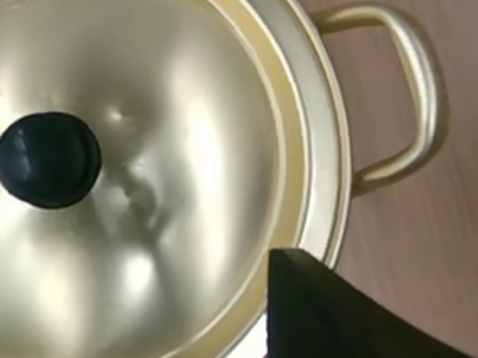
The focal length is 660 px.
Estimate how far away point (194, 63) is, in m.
0.205
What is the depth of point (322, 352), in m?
0.089
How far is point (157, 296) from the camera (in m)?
0.197
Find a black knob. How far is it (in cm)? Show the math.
Location: (47, 155)
Edge pixels: (47, 113), (47, 207)
Span in pixels = 207 - 113 = 94 px
Real span ≈ 2.5 cm
Distance = focal length × real span / span in pixels = 660 × 2.5 / 94 = 17.6 cm
